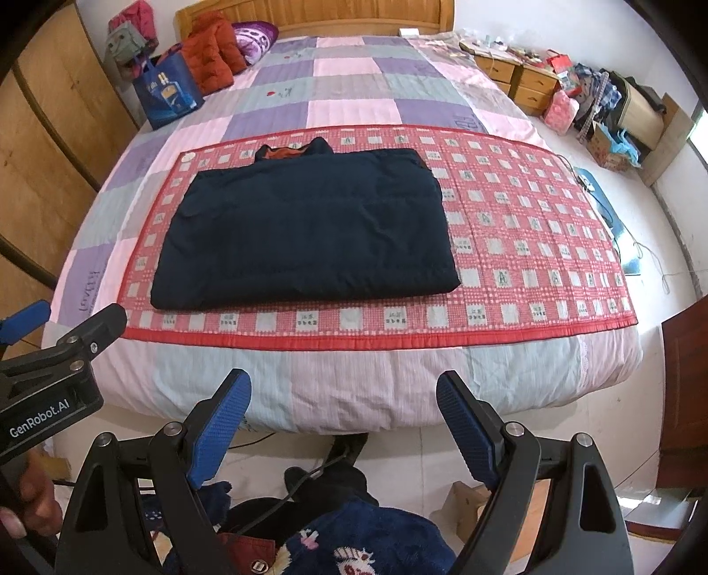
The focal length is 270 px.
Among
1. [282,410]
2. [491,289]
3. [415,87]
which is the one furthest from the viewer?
[415,87]

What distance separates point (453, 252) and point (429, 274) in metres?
0.114

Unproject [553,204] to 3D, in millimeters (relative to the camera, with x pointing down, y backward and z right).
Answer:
(-289, -612, 626)

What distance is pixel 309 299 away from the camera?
494 mm

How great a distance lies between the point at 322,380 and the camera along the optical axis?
0.453m

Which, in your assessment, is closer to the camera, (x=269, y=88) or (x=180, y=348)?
(x=180, y=348)

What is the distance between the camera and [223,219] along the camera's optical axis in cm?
55.3

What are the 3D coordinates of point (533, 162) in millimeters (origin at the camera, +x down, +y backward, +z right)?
(-479, -691, 649)

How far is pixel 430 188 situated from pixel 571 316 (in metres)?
0.454

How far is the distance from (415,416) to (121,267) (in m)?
0.831

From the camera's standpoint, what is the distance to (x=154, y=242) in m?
0.596

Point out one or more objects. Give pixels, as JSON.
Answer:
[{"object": "wooden headboard", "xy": [354, 17]}]

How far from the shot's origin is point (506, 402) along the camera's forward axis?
0.433 m

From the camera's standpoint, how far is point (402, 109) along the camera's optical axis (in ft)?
2.605

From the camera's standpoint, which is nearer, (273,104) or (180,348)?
(180,348)

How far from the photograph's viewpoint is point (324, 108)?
81.0 centimetres

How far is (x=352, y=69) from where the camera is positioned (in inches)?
38.27

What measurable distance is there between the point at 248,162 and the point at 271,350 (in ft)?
1.878
